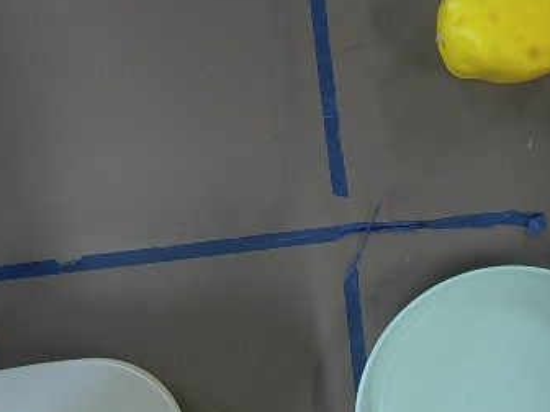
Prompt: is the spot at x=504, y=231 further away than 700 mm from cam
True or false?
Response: false

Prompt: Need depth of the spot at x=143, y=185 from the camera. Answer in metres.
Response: around 0.509 m

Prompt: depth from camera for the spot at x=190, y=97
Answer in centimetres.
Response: around 50.3 cm

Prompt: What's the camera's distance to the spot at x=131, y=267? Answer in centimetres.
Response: around 51.3 cm

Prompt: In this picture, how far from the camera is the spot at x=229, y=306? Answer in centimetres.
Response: around 51.1 cm

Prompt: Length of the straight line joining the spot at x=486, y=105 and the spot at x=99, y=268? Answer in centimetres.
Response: around 27.9 cm

